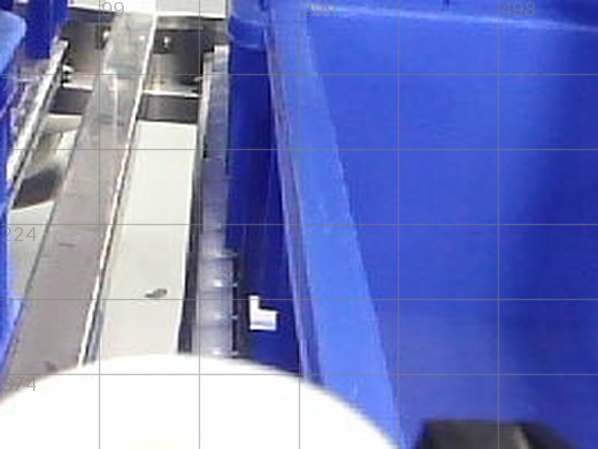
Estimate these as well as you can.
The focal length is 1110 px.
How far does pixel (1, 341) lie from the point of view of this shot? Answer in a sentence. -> It's roughly 21.2 inches from the lens.
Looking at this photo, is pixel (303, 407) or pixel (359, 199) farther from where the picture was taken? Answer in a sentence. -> Pixel (359, 199), it's more distant.
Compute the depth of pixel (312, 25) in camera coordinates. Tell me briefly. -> Estimated at 20.5 inches.
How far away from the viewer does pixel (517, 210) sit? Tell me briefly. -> 22.5 inches or so.
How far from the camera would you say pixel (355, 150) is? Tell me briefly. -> Roughly 21.8 inches from the viewpoint.
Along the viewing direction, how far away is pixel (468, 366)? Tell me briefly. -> Roughly 22.2 inches.
